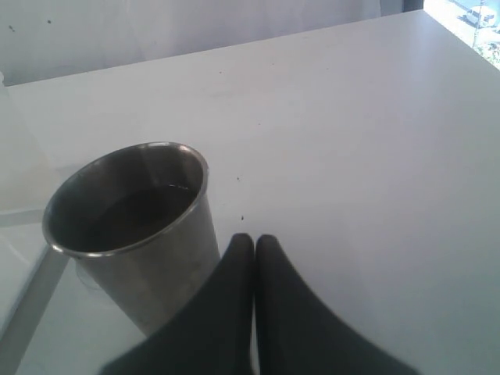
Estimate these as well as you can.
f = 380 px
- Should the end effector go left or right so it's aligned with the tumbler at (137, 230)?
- Left.
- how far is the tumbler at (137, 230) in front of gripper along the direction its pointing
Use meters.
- Roughly 0.121 m.
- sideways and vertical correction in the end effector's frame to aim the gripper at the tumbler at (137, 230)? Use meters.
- 0.073 m to the left; 0.050 m down.
